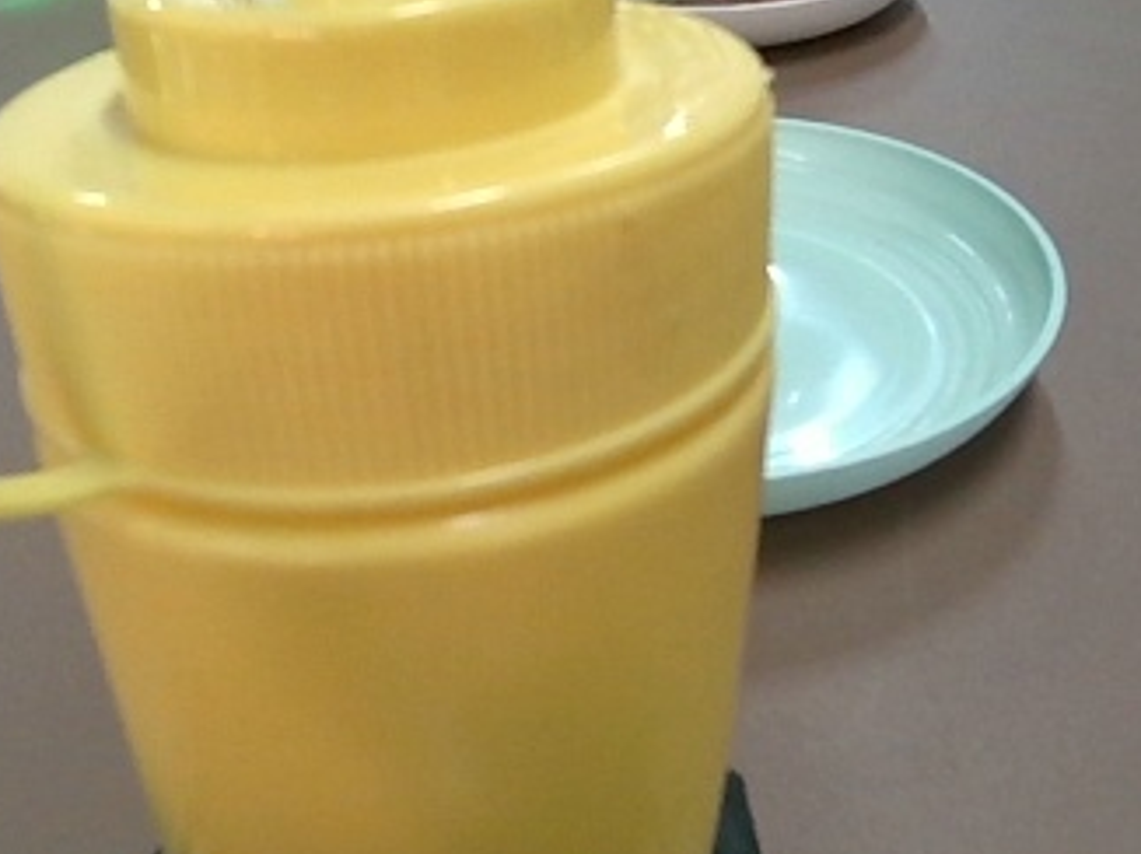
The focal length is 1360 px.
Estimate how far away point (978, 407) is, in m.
0.303
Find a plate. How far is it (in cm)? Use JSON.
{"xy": [918, 278], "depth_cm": 38.3}
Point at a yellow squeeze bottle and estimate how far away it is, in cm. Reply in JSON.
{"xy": [379, 257], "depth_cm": 7.8}
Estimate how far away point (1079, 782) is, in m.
0.244
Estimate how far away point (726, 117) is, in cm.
8.9
